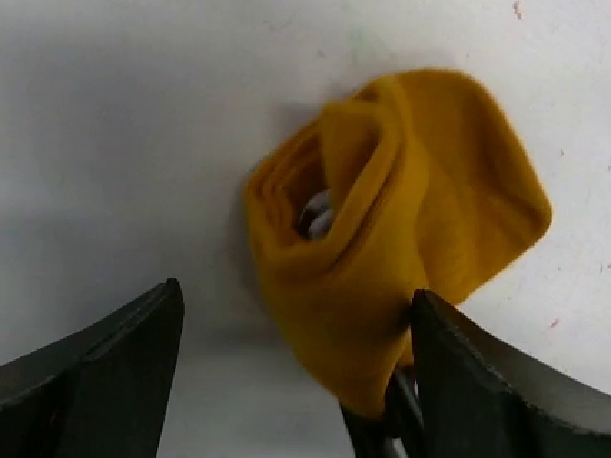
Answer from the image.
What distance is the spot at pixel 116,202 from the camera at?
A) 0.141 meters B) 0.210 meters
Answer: A
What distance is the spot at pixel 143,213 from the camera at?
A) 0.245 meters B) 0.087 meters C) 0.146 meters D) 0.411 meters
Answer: C
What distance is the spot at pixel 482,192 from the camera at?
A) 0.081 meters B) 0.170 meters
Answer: B
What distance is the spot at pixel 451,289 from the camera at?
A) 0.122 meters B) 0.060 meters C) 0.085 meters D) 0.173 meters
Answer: D
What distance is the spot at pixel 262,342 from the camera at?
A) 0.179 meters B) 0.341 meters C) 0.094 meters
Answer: A
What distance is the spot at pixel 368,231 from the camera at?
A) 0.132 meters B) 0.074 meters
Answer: A
